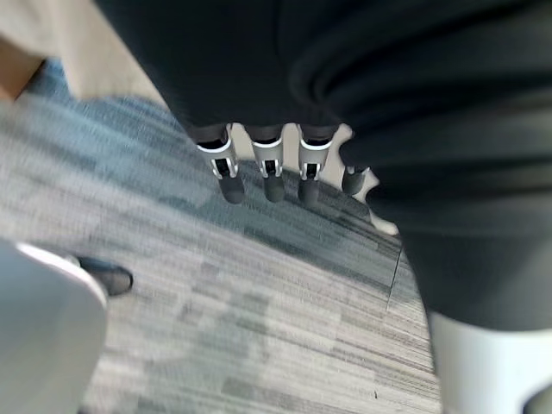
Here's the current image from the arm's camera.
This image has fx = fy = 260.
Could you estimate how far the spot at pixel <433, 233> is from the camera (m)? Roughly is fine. 0.06 meters
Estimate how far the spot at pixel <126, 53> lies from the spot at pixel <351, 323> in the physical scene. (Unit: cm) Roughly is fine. 60 centimeters
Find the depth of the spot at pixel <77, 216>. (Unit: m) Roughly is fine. 0.47 meters
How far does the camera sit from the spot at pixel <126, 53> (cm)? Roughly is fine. 25 centimeters
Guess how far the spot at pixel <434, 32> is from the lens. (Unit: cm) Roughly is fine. 5 centimeters
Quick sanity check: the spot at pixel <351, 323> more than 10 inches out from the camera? yep
